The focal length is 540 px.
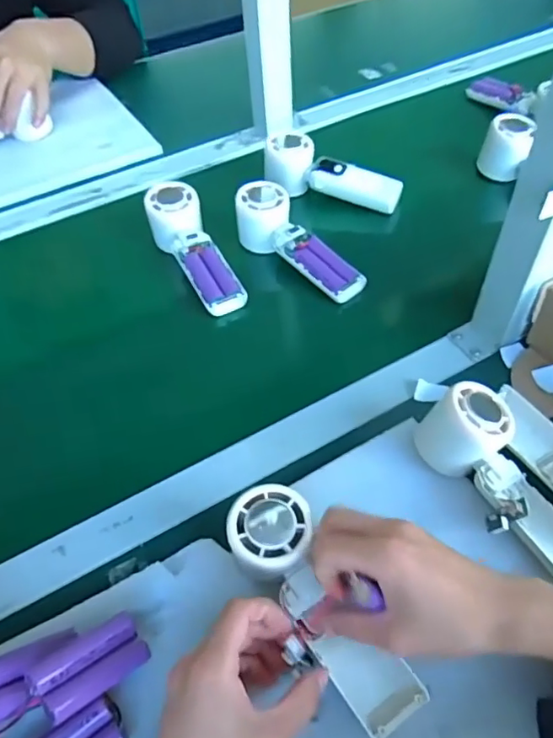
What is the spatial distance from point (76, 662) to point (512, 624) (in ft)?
0.841

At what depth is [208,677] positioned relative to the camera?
10.59 inches

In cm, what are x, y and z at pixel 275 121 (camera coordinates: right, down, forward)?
(0.0, -31.7, 74.6)

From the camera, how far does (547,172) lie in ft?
1.278

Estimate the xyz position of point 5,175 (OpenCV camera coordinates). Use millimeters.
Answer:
(-339, -238, 726)

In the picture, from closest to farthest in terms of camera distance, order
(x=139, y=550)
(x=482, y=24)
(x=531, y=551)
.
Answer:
1. (x=531, y=551)
2. (x=139, y=550)
3. (x=482, y=24)

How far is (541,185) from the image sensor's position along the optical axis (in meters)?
0.398

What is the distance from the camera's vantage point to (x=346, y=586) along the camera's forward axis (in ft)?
1.022

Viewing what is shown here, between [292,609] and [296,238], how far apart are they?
1.267ft

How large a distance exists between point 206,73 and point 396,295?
23.94 inches

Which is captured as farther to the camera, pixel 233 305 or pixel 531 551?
pixel 233 305

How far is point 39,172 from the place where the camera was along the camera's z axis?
73.4 centimetres

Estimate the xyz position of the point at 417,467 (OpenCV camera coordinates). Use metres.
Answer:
(0.112, 0.080, 0.417)

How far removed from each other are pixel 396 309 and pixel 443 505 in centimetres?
96.8

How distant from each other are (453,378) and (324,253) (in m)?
0.189

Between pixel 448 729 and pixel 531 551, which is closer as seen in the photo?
pixel 448 729

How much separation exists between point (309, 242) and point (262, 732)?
17.91 inches

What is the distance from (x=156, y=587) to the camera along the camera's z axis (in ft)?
1.211

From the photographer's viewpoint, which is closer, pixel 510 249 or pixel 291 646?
pixel 291 646

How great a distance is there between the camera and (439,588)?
292 millimetres

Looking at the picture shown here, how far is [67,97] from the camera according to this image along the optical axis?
2.805 feet

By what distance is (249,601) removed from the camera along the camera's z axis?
0.300 m

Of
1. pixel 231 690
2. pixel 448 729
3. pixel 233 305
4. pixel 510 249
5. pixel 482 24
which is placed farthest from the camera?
pixel 482 24
